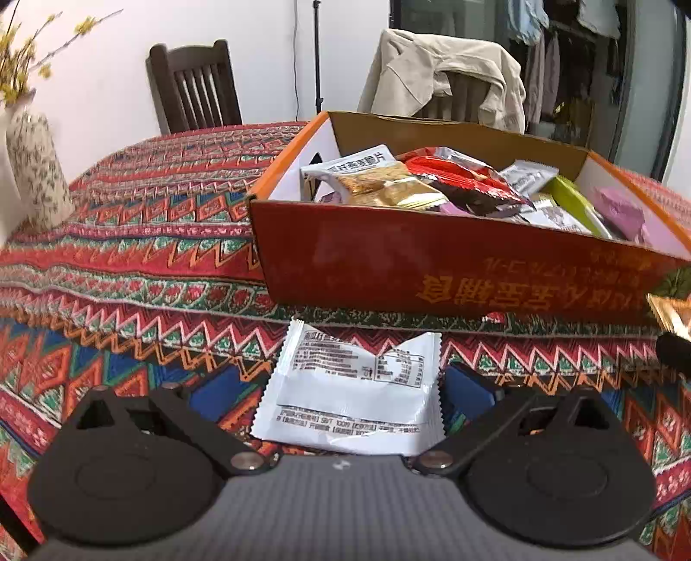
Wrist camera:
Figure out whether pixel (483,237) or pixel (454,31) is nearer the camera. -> Pixel (483,237).
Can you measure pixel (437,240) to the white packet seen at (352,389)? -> 7.8 centimetres.
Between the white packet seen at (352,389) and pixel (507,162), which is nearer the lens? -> The white packet seen at (352,389).
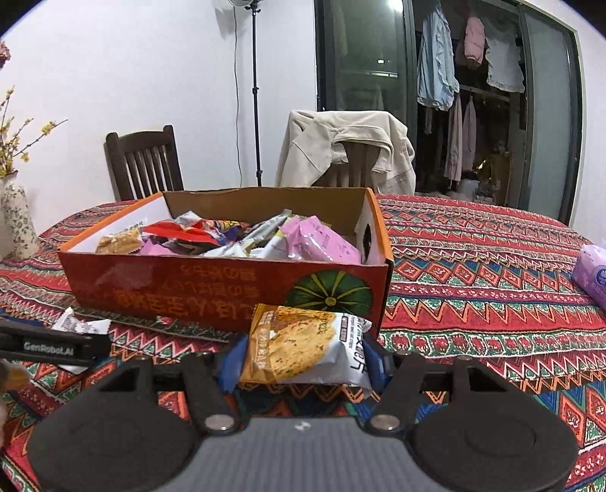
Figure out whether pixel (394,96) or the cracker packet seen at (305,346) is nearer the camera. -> The cracker packet seen at (305,346).
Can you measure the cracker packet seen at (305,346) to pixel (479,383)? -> 7.7 centimetres.
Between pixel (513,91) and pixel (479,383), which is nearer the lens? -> Pixel (479,383).
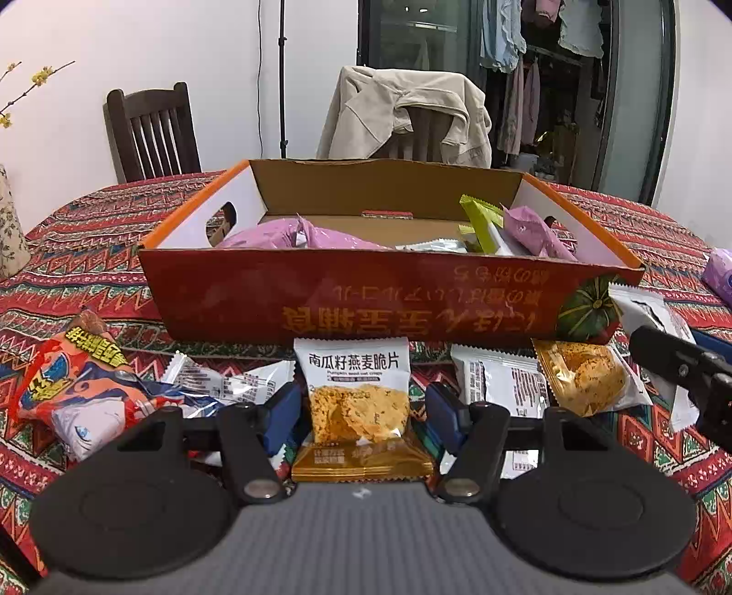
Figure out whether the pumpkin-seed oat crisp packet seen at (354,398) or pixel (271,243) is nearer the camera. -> The pumpkin-seed oat crisp packet seen at (354,398).
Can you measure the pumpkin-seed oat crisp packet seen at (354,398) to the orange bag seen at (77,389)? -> 14.4 centimetres.
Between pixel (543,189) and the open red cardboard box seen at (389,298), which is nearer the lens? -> The open red cardboard box seen at (389,298).
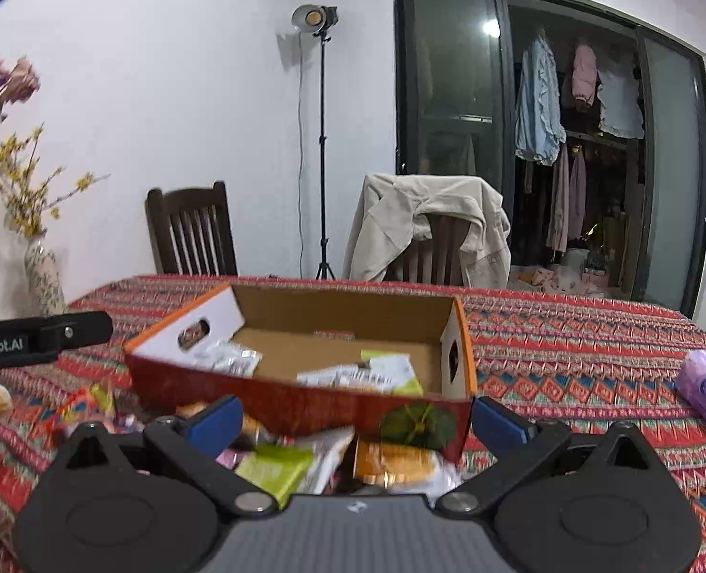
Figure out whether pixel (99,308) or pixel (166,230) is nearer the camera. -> Pixel (99,308).
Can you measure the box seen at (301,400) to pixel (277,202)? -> 154.1 centimetres.
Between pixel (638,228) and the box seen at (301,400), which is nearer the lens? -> The box seen at (301,400).
